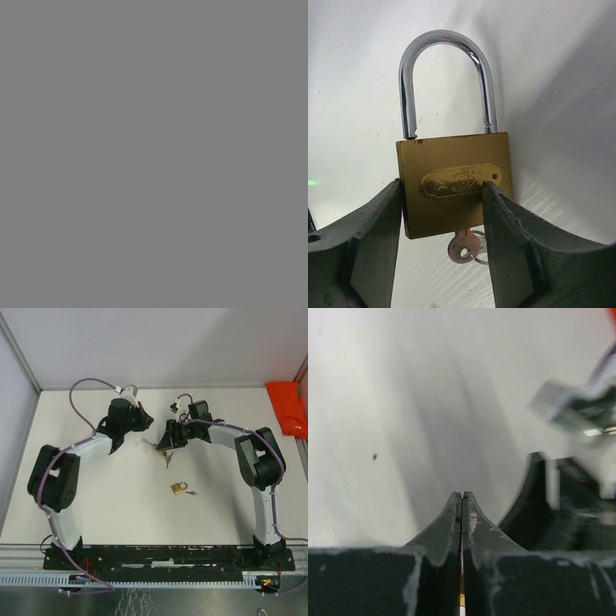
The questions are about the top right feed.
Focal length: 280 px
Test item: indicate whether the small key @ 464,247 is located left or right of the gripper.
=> right
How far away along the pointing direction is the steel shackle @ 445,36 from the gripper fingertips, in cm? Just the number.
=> 7.6
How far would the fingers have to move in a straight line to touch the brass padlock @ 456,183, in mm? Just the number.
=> 8
